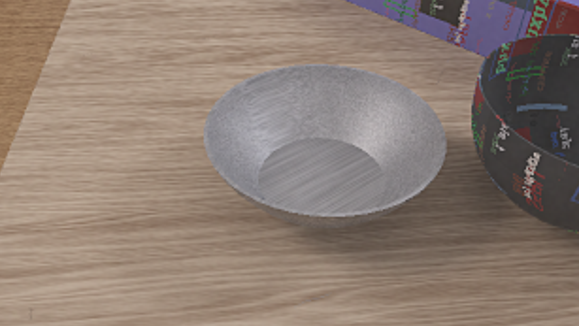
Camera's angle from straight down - 48°
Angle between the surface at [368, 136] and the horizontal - 49°
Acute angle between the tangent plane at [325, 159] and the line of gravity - 90°
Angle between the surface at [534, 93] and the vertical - 26°
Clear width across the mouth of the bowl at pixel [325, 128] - 12 centimetres
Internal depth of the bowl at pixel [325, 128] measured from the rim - 3 centimetres
